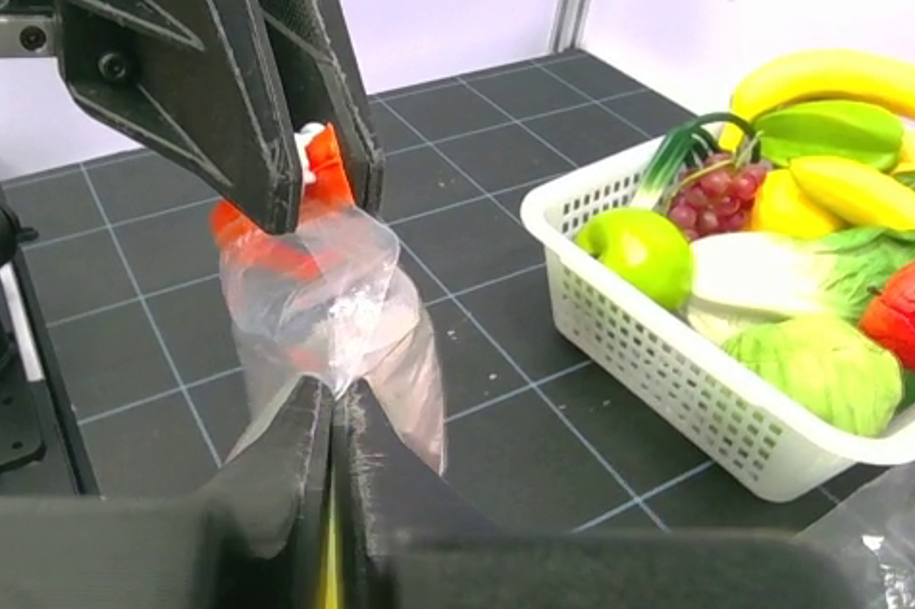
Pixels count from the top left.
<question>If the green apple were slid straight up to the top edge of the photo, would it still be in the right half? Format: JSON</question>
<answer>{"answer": "yes"}</answer>
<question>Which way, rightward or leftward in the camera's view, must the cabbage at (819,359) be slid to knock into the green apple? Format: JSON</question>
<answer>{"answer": "leftward"}</answer>
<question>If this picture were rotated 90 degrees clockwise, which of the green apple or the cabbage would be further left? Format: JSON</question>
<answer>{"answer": "the cabbage"}</answer>
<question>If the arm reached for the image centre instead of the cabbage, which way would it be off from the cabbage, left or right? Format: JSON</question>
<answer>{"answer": "left"}</answer>
